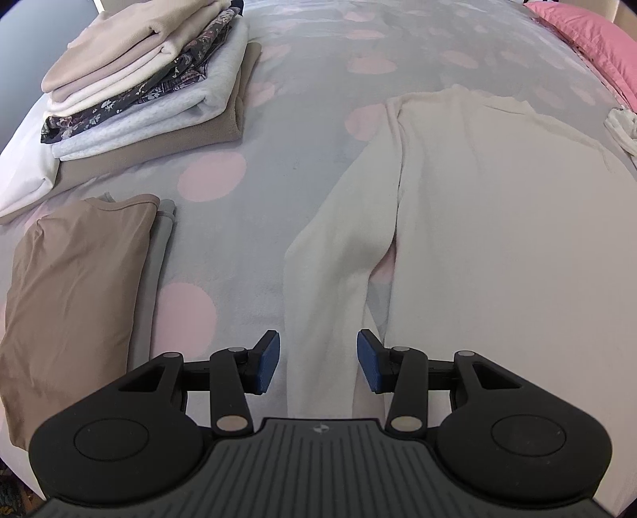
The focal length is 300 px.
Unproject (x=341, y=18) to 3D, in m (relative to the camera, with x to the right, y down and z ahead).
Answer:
(0.047, -0.546, 0.485)

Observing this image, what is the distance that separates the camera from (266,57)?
39.9 centimetres

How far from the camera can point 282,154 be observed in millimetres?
285

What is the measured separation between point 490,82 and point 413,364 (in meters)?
0.49

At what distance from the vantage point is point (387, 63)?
1.209 feet

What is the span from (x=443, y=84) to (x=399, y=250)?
0.29m

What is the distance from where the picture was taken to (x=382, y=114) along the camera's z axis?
30.7 cm

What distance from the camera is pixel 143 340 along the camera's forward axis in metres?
0.20

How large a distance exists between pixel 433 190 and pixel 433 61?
1.004 feet

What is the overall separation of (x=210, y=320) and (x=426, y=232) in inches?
7.39

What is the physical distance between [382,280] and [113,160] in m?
0.34

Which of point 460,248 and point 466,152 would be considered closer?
point 460,248

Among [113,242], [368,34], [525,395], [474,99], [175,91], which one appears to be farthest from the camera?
[368,34]

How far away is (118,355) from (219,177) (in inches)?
7.53

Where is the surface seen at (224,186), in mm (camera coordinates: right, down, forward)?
(-93, -77, 270)

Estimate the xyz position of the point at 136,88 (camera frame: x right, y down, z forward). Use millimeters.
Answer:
(-192, -185, 225)

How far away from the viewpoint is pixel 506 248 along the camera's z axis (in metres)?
0.23

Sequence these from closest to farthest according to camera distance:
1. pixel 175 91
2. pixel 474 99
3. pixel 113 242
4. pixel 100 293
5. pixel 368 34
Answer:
pixel 100 293 < pixel 113 242 < pixel 175 91 < pixel 474 99 < pixel 368 34

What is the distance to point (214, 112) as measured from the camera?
26.3 centimetres

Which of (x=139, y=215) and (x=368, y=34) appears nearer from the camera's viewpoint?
(x=139, y=215)

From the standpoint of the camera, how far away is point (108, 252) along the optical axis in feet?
0.68

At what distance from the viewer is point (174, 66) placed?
0.702 ft

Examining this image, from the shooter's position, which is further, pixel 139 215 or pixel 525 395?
pixel 139 215
